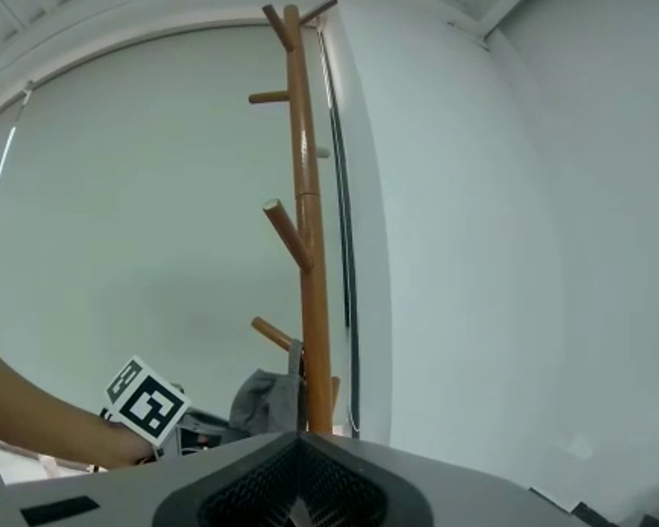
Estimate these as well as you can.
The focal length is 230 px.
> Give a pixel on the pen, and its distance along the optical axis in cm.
not found
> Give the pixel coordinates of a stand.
(304, 228)
